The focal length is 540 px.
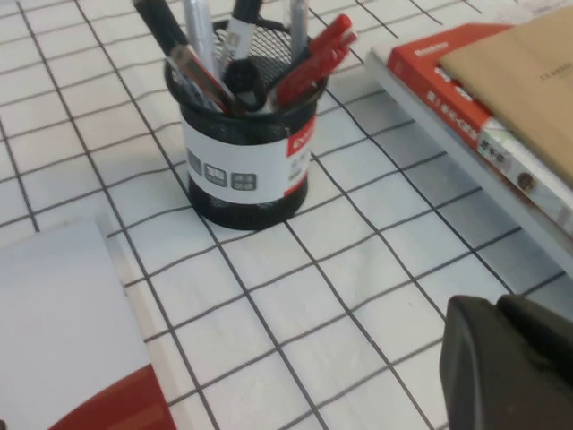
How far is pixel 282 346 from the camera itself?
0.302 meters

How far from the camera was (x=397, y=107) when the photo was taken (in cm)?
43.2

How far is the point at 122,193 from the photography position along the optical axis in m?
0.369

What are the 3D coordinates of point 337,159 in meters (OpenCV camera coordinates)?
(0.042, -0.046, 0.395)

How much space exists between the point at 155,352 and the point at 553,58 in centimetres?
32.8

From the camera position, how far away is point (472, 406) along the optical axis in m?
0.075

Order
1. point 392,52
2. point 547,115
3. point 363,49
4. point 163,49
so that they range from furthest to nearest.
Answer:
point 363,49
point 392,52
point 547,115
point 163,49

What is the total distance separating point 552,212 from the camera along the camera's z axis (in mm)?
316

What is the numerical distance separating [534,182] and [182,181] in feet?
0.740

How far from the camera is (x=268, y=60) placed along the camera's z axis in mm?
334

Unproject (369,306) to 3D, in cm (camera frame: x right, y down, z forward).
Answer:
(5.2, 5.0, 31.9)

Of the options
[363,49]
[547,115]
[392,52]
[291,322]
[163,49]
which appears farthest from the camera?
[363,49]

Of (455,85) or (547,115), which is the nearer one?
(547,115)

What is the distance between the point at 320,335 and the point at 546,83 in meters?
0.226

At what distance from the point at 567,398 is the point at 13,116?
431 mm

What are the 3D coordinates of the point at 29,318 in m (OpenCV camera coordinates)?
(-0.140, 0.054, 0.305)

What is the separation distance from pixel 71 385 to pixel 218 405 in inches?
3.00

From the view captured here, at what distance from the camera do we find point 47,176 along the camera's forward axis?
377mm

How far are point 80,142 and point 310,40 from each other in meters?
0.189

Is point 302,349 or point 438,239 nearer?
point 302,349

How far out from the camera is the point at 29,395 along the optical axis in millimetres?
278

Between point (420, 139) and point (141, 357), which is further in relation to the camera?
point (420, 139)

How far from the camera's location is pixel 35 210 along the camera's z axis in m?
0.357
